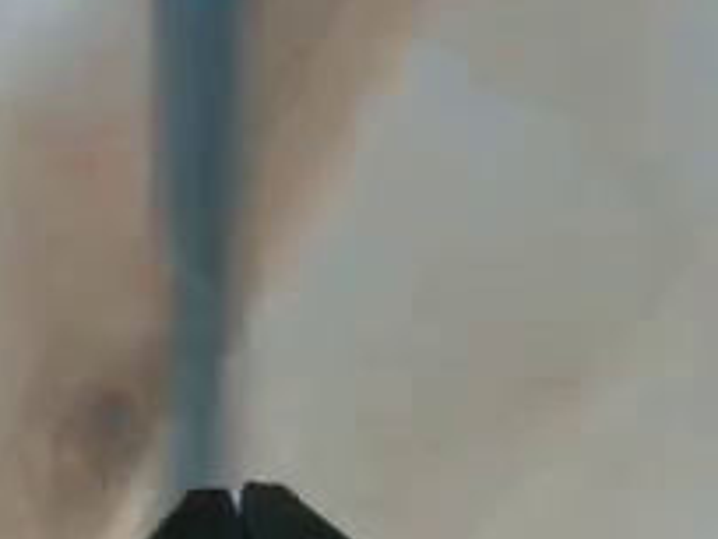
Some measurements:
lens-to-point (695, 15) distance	13.6 cm
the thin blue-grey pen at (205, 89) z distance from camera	13.6 cm
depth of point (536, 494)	15.1 cm
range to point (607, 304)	14.4 cm
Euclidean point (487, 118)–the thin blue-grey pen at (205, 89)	3.3 cm
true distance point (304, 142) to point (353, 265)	1.6 cm
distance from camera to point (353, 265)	14.2 cm
